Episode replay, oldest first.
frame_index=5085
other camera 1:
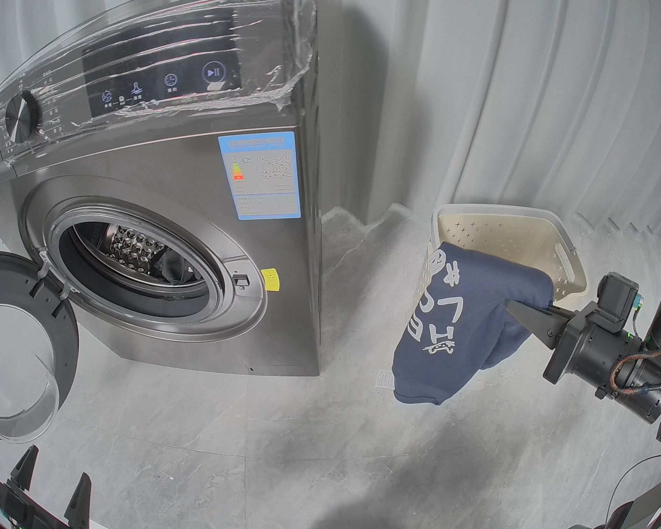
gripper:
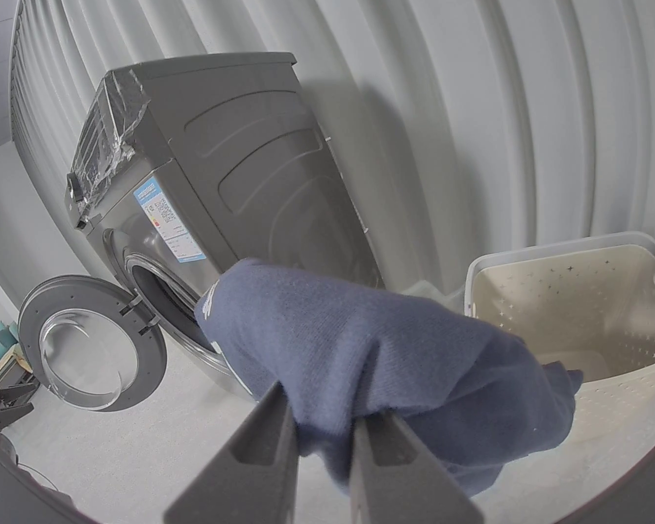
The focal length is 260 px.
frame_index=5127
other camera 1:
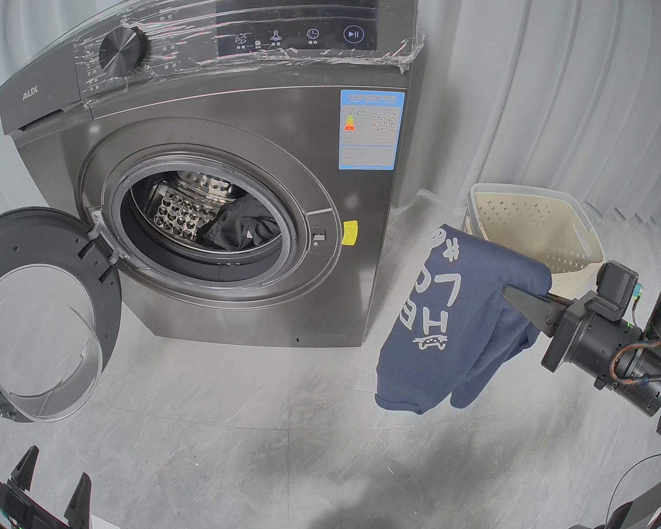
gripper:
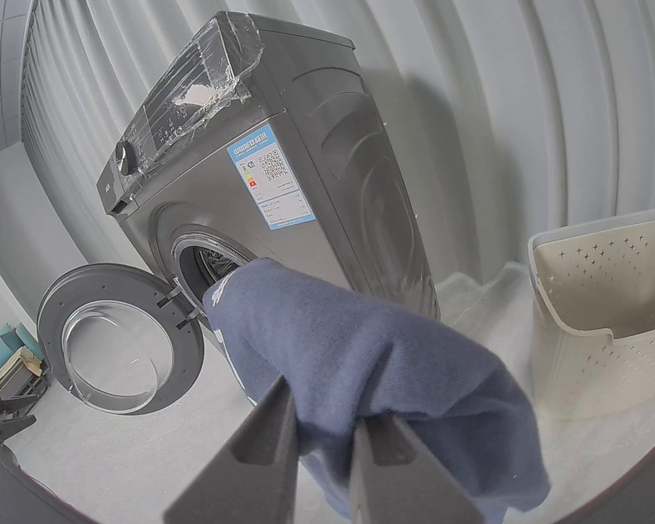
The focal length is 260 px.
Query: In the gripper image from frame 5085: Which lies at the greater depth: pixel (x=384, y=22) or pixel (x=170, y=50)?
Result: Pixel (x=170, y=50).
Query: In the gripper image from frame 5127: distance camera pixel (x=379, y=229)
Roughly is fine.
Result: 40 cm.
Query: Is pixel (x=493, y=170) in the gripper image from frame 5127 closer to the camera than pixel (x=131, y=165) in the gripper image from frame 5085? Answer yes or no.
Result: No.
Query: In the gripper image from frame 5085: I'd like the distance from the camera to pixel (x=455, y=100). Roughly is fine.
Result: 53 cm.
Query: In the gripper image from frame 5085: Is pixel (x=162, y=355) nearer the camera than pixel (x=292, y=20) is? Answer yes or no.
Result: No.
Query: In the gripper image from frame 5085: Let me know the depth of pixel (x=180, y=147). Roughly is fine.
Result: 24 cm.
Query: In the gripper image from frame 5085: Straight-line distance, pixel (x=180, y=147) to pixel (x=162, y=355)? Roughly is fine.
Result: 65 cm.
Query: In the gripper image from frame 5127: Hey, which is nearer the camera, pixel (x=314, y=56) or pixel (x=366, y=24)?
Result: Pixel (x=314, y=56).
